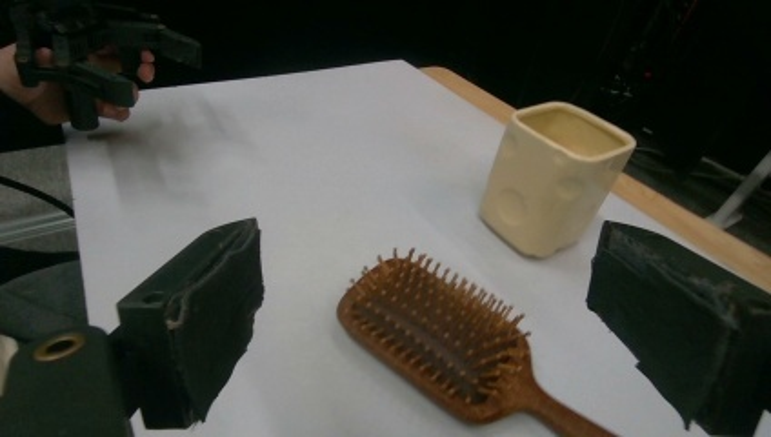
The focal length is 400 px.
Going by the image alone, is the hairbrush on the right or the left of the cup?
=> left
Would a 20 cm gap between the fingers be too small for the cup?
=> no
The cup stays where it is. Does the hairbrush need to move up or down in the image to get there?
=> up
